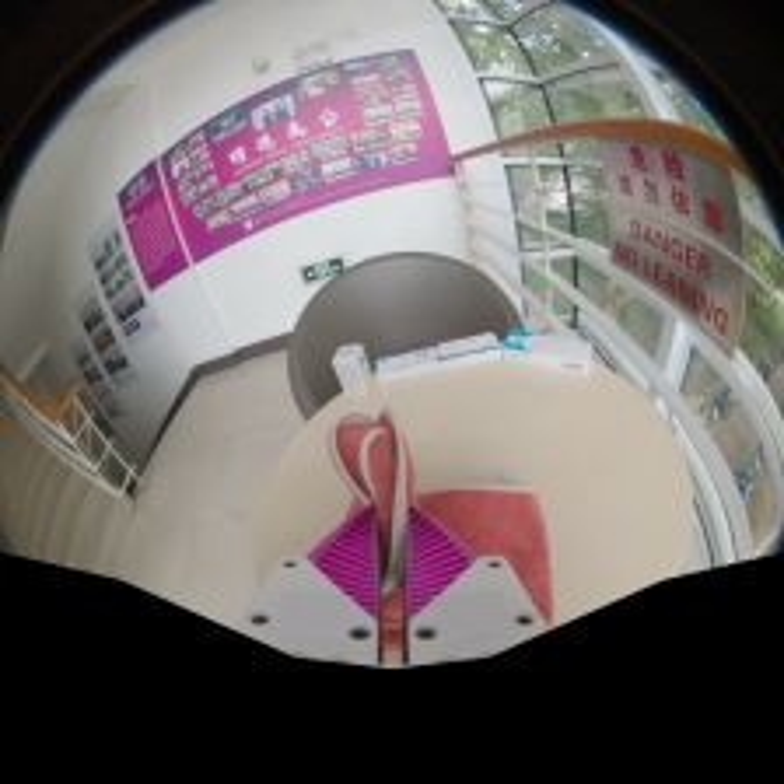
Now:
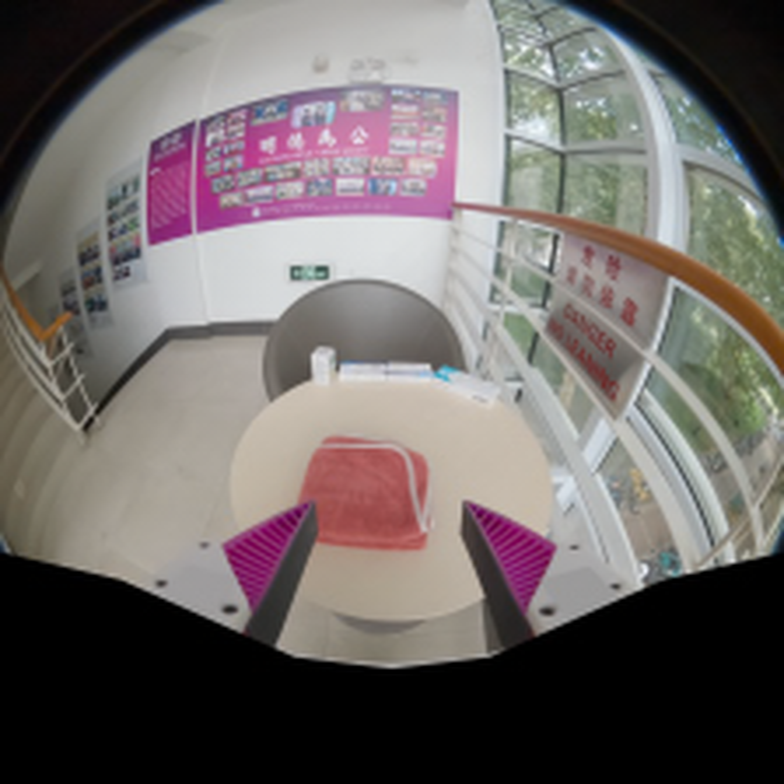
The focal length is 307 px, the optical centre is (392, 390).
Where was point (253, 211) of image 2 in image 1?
[245, 225]
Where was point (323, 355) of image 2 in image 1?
[348, 356]
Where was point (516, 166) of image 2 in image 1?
[497, 111]
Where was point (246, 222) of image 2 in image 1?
[241, 237]
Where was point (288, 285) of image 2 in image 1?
[304, 288]
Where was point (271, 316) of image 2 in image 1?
[296, 325]
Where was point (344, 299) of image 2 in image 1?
[362, 284]
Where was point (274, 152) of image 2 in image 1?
[246, 160]
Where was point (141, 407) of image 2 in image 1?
[183, 454]
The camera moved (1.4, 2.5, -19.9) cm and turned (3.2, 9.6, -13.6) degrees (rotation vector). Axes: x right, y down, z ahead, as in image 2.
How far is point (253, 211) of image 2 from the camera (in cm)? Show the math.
In image 1: (245, 225)
Lens distortion: too large to triangulate
Estimated depth ~ 196.2 cm
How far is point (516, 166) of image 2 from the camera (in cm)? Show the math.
In image 1: (497, 111)
Lens distortion: too large to triangulate
Estimated depth ~ 179.9 cm
